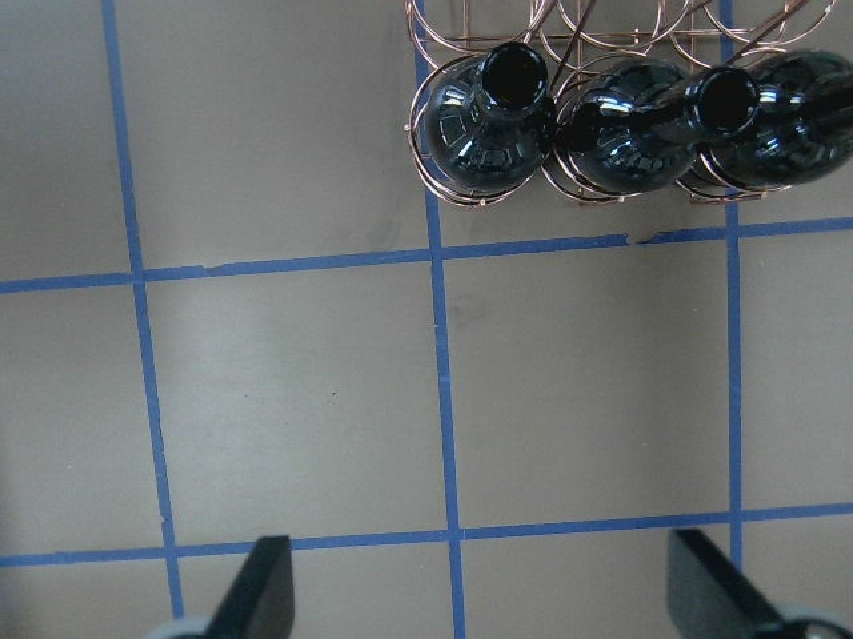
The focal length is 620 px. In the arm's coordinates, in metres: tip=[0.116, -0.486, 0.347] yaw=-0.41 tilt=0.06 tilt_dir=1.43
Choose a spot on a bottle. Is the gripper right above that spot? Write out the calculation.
Bottle: pixel (489, 119)
Going straight down, the gripper lands at: (452, 366)
Offset right in the picture ≈ 0.020 m
Offset up in the picture ≈ 0.150 m
Picture right, in the arm's axes = (cos(yaw), sin(yaw)) = (cos(-0.41), sin(-0.41)) = (0.917, -0.399)
Picture up, in the arm's axes = (-sin(yaw), cos(yaw)) = (0.399, 0.917)
Move = offset right × picture right + offset up × picture up = 0.020 × (0.917, -0.399) + 0.150 × (0.399, 0.917) = (0.078, 0.130) m
Target = tip + move = (0.116, -0.486) + (0.078, 0.130) = (0.194, -0.356) m
Distance to move = √(0.078² + 0.130²) = 0.152 m
Lined up (within 0.02 m)? 0.152 ≥ 0.02, so no
